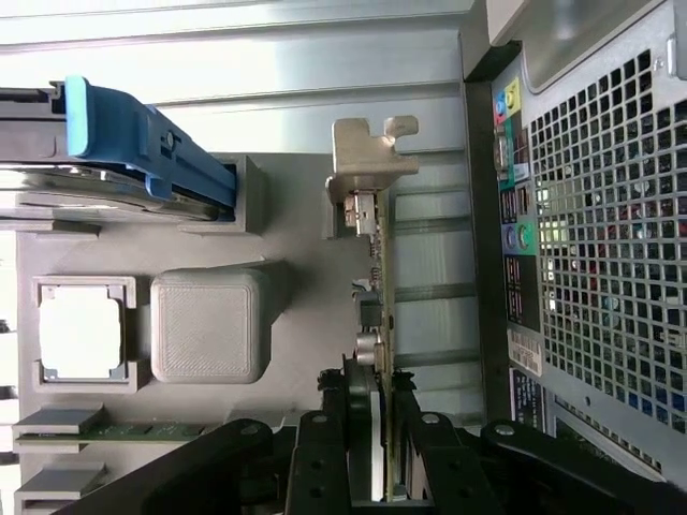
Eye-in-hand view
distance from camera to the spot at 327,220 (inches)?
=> 8.4
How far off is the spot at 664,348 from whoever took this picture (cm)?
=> 12.3
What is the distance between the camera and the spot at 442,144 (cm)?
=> 24.8
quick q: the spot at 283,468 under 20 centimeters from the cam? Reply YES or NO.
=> YES
